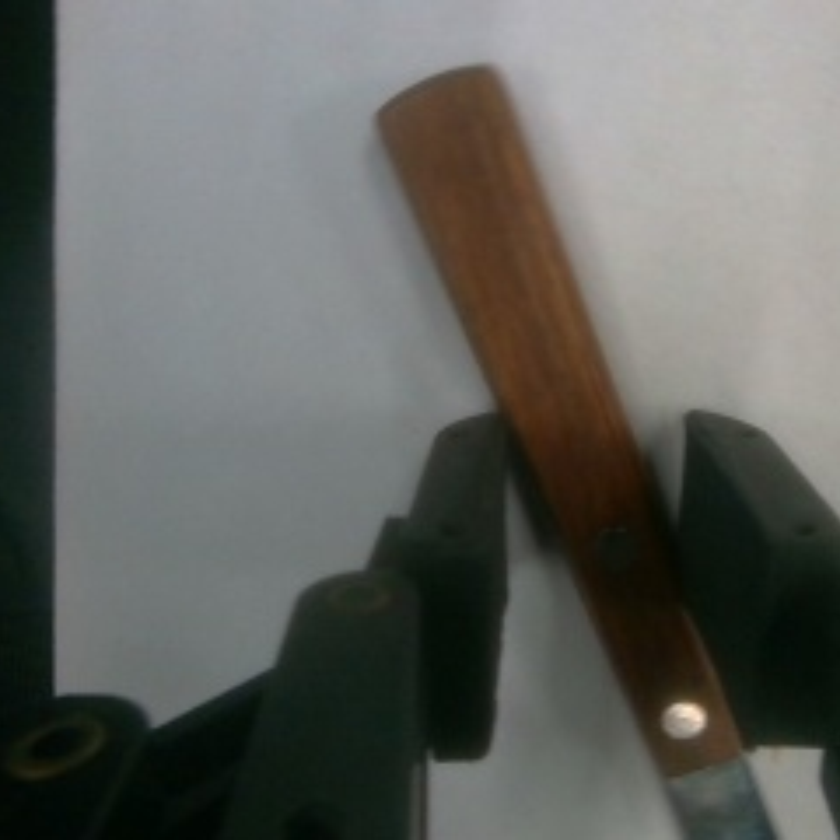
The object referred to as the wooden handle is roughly 4 in long.
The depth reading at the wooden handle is 4 in.
